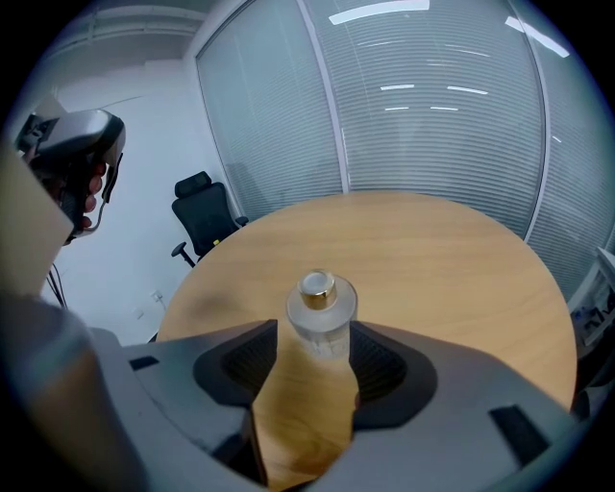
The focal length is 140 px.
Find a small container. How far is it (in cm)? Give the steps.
Pixel: (321, 307)
Endpoints: (287, 314), (356, 314)
Size in pixels = 356 − 287 = 69 px
Actual size ≈ 5.8 cm
Distance = focal length × actual size / size in pixels = 140 × 5.8 / 69 = 11.8 cm
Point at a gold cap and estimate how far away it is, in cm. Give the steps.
Pixel: (317, 285)
Endpoints: (317, 269), (317, 308)
Size in pixels = 308 − 269 = 39 px
Actual size ≈ 3.3 cm
Distance = focal length × actual size / size in pixels = 140 × 3.3 / 39 = 11.8 cm
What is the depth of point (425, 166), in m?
0.517
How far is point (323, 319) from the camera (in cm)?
11.0
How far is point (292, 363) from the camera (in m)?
0.145
